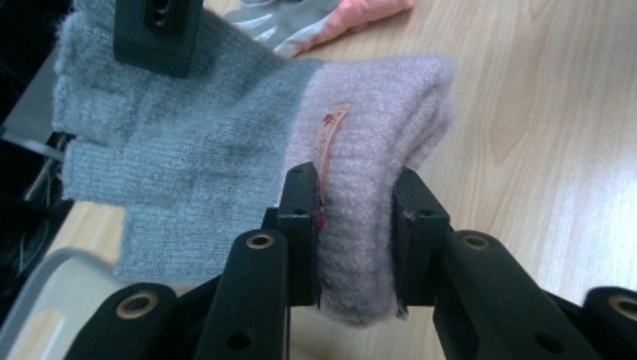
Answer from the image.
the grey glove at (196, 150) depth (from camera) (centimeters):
12.2
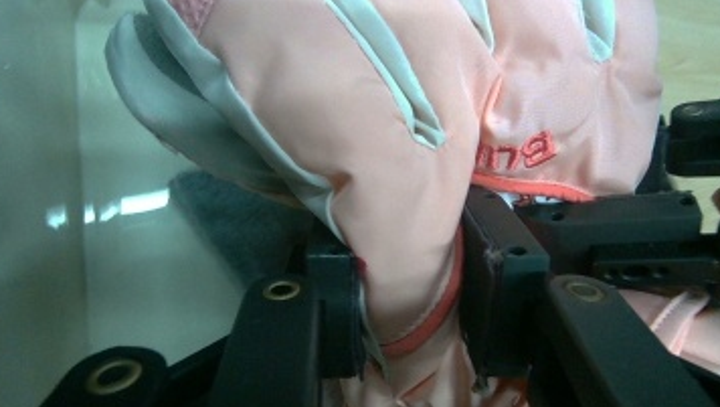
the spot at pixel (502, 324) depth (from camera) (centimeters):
7.5
